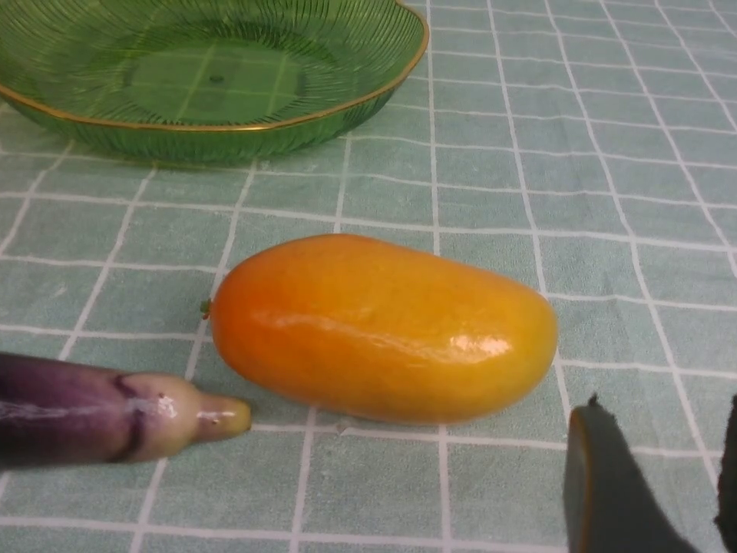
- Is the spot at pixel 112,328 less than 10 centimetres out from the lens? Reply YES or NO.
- NO
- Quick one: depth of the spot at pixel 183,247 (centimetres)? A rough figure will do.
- 31 centimetres
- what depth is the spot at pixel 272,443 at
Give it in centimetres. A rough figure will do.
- 24 centimetres
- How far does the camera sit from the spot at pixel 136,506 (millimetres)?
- 222 millimetres
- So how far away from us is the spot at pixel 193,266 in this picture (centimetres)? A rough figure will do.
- 31 centimetres
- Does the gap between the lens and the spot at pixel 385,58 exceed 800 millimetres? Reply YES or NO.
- NO
